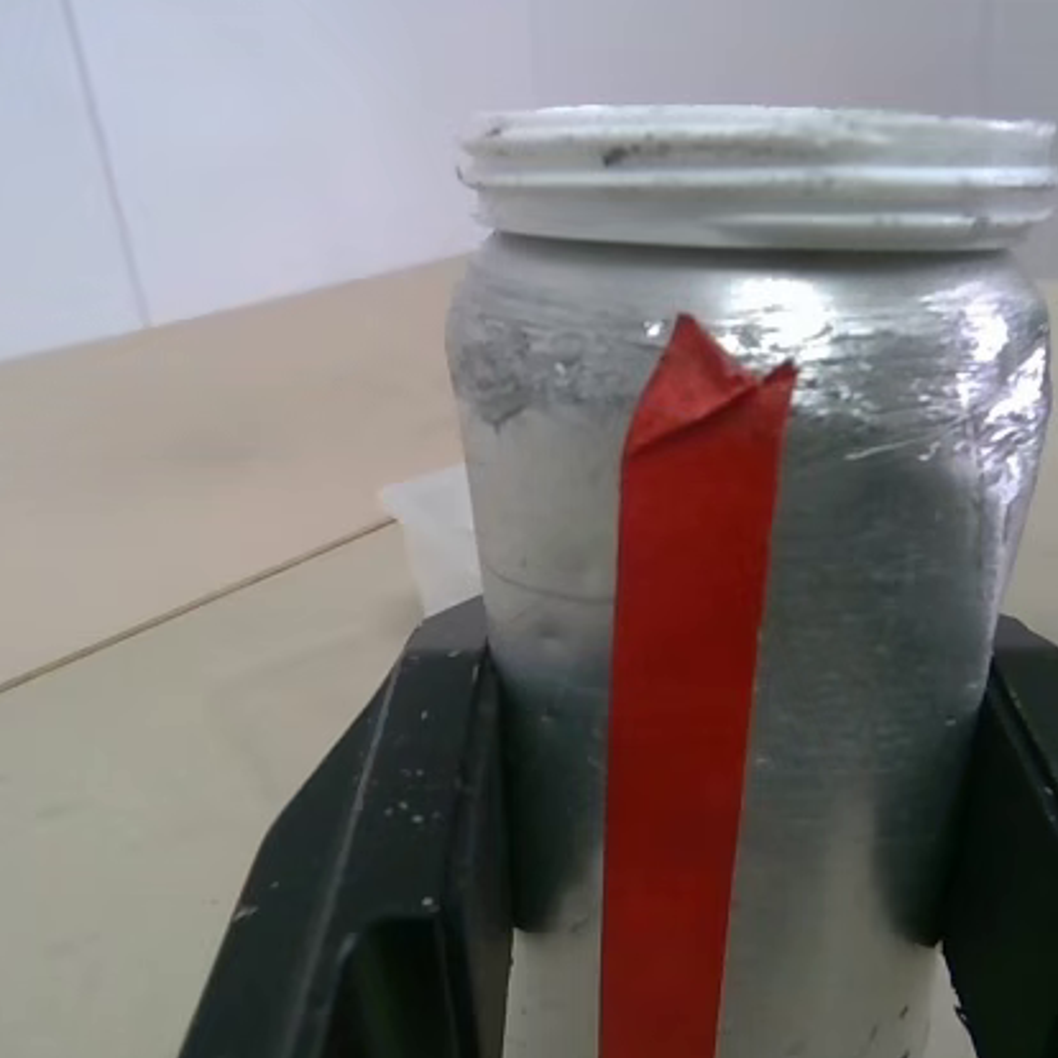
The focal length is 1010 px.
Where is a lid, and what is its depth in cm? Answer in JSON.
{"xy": [650, 175], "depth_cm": 6.0}
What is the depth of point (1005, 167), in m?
0.063
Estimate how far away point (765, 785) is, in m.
0.068
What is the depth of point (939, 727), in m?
0.071
